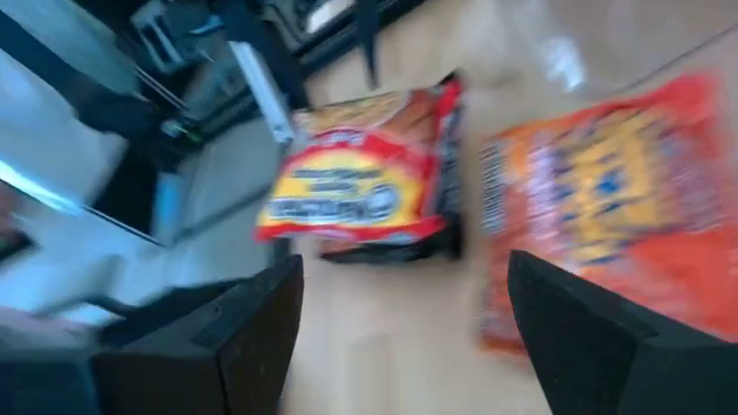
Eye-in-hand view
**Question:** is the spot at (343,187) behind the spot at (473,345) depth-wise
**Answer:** Yes

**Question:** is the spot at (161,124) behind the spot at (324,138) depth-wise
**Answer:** Yes

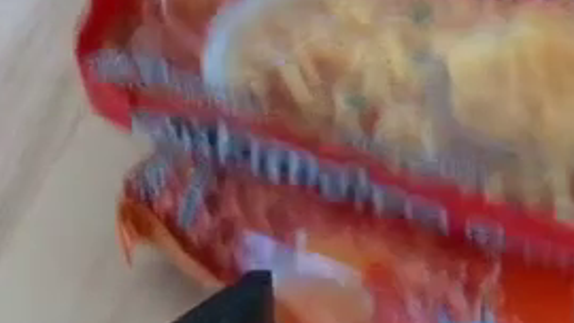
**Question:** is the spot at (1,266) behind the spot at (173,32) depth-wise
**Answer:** Yes

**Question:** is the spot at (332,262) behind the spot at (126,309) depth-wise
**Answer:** No

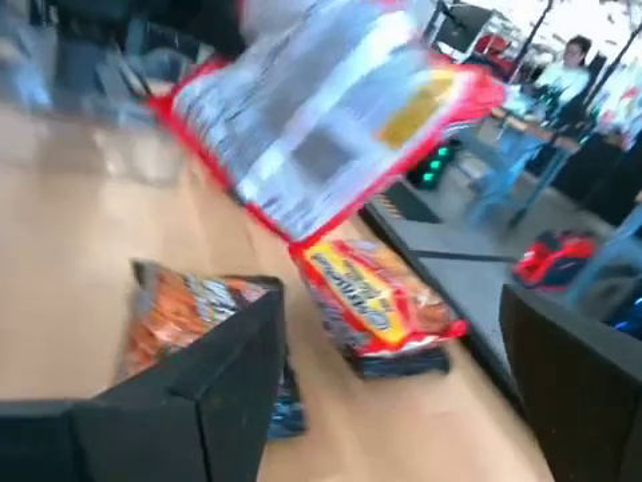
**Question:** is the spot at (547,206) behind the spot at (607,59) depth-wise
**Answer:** Yes

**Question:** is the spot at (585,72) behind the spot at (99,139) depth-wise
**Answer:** Yes

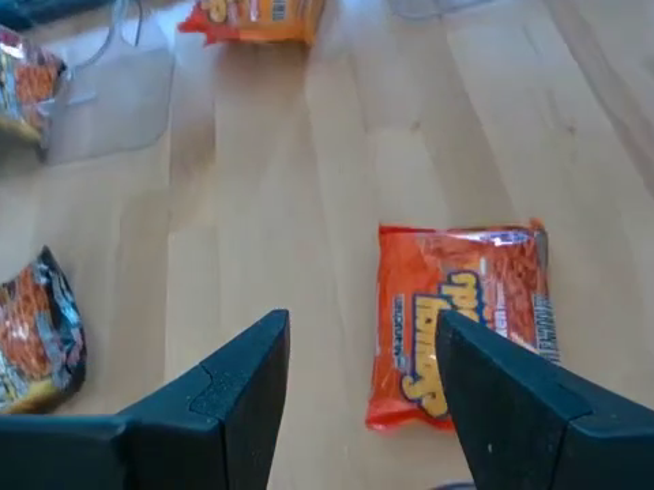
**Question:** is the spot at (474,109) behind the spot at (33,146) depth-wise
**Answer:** No

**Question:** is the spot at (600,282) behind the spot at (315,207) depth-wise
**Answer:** No

